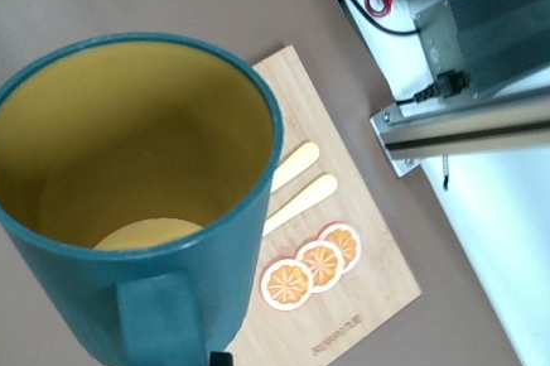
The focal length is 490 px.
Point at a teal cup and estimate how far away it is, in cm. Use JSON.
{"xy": [125, 153], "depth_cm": 18.2}
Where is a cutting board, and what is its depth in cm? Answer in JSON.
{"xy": [281, 347], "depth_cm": 54.1}
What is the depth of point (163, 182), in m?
0.20
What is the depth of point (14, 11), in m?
0.47
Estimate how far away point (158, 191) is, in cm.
20.3
